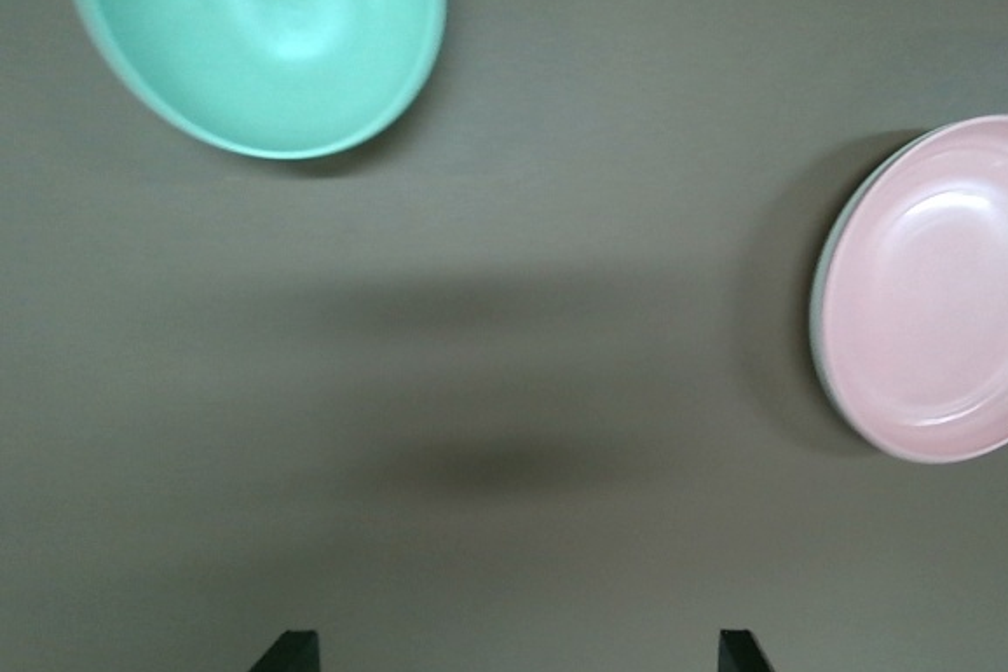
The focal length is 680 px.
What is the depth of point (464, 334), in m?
0.37
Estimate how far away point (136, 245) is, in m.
0.33
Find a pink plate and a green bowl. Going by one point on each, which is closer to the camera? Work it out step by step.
Pink plate: pixel (967, 278), depth ≈ 40.7 cm
Green bowl: pixel (272, 60), depth ≈ 30.7 cm
Comparison: 30.7 < 40.7
Closer: green bowl
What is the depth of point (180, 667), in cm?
38.9
